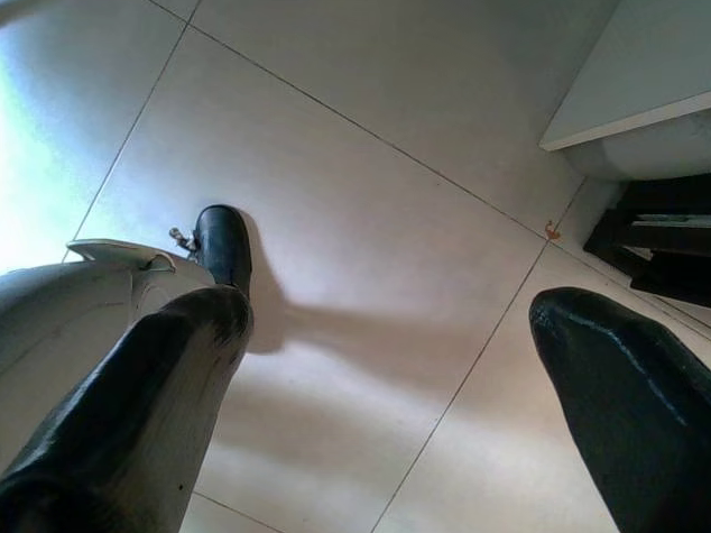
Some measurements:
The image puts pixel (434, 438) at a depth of 70.0 centimeters.
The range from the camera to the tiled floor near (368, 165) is 61.5 centimeters.
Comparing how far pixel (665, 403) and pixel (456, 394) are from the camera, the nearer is pixel (665, 403).
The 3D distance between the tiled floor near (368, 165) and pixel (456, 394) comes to 36.9 centimeters.
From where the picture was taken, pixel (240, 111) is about 58.8 centimeters away.
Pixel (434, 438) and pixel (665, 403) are 68.8 centimeters apart.
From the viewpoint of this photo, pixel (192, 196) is 60.2 centimeters away.
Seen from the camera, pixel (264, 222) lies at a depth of 61.5 centimeters.
